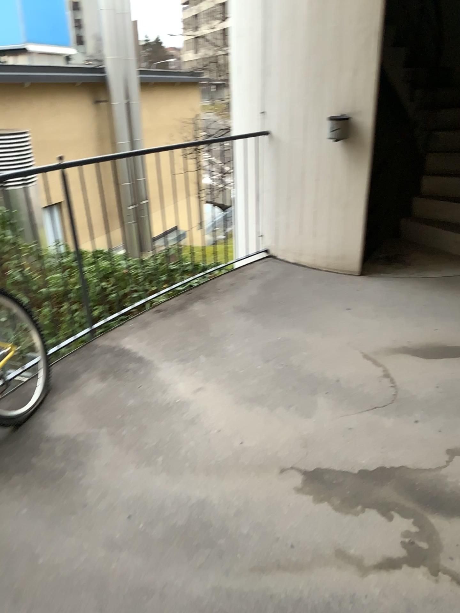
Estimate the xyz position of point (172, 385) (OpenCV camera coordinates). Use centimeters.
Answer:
(-28, 43, 255)

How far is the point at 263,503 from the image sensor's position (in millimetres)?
1821

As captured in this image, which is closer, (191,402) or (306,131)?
(191,402)

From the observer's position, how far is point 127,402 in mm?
2424

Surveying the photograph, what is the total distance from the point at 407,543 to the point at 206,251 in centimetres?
268

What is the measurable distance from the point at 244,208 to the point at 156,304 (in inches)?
54.5

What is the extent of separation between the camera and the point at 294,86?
12.1ft

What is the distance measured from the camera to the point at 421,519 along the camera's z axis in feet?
5.70

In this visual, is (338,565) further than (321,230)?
No

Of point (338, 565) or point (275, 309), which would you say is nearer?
point (338, 565)

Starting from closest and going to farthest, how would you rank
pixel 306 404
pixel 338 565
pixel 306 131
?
pixel 338 565 → pixel 306 404 → pixel 306 131

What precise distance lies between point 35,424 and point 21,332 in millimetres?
529

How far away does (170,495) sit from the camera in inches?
73.3

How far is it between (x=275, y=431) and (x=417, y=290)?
1.99 meters

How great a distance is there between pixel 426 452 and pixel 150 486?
3.60ft

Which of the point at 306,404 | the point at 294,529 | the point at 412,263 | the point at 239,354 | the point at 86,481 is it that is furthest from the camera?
the point at 412,263

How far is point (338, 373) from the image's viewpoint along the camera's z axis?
104 inches

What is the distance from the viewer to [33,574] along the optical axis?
1.57 metres

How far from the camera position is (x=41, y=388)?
8.17 ft

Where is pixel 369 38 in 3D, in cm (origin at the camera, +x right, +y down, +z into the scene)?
(91, -170, 331)

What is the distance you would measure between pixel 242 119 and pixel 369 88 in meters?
1.19

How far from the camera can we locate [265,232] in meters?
4.31

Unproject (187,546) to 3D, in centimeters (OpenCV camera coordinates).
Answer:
(-14, 80, 165)
